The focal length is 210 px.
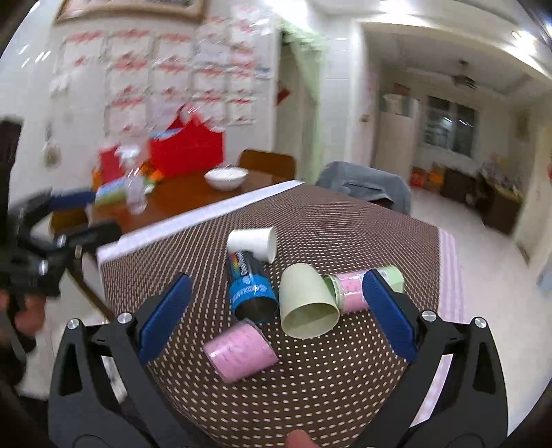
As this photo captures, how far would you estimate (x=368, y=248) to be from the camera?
19.44 inches

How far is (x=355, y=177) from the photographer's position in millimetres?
1046

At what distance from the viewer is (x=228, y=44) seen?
3.667 feet

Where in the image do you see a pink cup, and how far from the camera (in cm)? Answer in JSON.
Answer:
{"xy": [239, 348], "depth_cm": 19.8}

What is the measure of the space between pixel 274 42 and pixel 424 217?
281.4cm

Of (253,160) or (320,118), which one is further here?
(320,118)

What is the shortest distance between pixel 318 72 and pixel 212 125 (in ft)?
5.118

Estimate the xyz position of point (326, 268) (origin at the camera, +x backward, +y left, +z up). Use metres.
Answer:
(-0.426, -0.104, -0.112)

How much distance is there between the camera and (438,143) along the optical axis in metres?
3.480

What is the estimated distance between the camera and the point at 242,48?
1.219 meters

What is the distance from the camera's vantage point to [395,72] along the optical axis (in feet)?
11.115

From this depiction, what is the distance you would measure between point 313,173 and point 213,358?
8.496ft

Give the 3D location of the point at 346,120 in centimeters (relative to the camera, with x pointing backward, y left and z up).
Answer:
(-224.3, -82.0, 111.6)

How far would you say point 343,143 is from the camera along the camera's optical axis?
2.354m

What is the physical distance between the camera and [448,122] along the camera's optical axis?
3178mm

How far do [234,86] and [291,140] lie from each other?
135.1cm

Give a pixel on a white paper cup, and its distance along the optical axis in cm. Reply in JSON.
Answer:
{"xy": [254, 243], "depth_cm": 40.8}

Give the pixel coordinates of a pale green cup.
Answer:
[305,304]

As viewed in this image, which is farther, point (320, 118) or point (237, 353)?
point (320, 118)

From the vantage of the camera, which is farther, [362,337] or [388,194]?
[388,194]
